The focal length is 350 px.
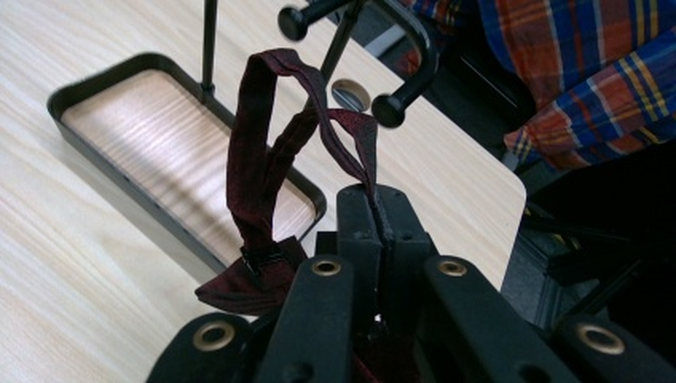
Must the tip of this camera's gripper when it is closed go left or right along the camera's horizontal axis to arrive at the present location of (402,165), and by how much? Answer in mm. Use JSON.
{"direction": "right", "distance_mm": 63}

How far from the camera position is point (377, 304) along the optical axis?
0.083 m

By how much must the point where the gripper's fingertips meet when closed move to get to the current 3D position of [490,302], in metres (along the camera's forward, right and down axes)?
(-0.051, 0.018, 0.013)

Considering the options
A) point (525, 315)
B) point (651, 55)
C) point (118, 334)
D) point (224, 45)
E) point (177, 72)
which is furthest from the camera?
point (525, 315)

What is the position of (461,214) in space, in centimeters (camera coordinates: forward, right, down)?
(38.3, 13.7, 2.6)

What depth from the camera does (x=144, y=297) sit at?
0.773 feet

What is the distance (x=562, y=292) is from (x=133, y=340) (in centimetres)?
142.0

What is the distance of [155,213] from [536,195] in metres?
1.398

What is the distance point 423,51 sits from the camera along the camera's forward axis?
147 mm

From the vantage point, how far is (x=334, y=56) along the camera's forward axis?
0.627 ft

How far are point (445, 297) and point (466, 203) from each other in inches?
13.94

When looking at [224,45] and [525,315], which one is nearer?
[224,45]

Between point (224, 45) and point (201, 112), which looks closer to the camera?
point (201, 112)

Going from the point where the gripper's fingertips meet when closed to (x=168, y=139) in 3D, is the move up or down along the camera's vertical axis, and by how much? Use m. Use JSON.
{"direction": "up", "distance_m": 0.049}

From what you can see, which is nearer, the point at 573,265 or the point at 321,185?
the point at 321,185

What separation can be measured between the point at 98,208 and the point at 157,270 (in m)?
0.063

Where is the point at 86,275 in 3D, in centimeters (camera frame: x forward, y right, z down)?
(22.9, -16.7, 5.6)

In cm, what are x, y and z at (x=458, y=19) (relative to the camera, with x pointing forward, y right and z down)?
(100.5, 35.3, -49.9)

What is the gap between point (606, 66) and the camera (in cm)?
73.8

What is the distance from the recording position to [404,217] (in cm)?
8.9

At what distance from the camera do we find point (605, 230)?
1.108 metres

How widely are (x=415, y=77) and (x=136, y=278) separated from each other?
0.225 m

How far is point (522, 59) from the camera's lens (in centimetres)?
83.4

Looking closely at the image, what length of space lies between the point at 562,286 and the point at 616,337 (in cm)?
147.2

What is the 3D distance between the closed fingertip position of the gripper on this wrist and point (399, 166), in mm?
276

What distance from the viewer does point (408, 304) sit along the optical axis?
0.082 meters

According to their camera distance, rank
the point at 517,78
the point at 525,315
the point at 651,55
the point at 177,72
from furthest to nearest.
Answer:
the point at 525,315, the point at 517,78, the point at 651,55, the point at 177,72
